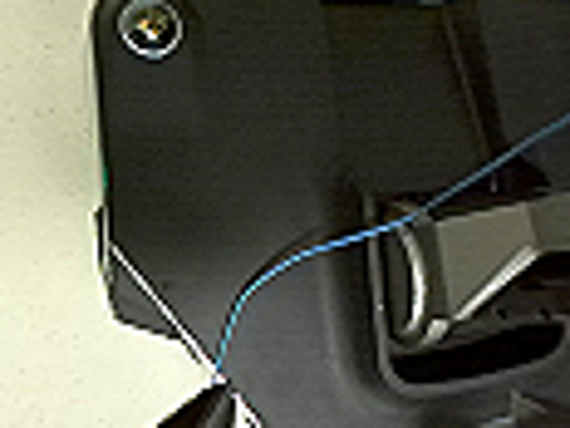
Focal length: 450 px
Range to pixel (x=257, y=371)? 15.2in.
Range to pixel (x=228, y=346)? 15.2in.
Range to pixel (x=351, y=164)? 18.2in.
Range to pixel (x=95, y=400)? 26.1in.
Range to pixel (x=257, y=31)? 17.1in.
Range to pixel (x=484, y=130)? 19.9in.
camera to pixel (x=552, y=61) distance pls 20.3in.
